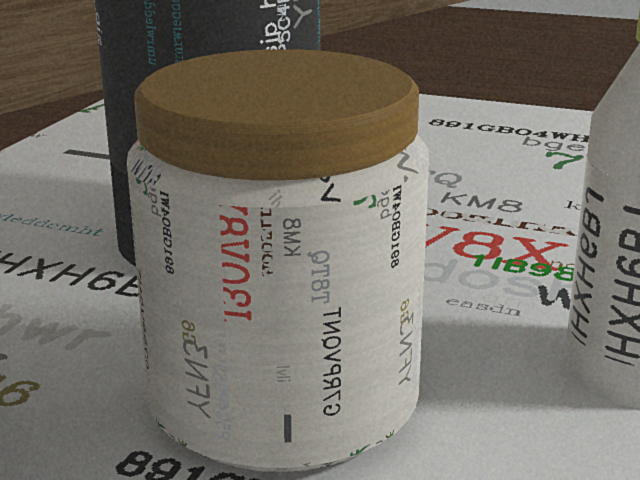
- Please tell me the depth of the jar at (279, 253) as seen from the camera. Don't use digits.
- twenty-six centimetres
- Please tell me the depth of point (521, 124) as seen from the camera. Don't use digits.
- fifty-eight centimetres
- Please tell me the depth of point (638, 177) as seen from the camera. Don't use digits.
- twenty-nine centimetres
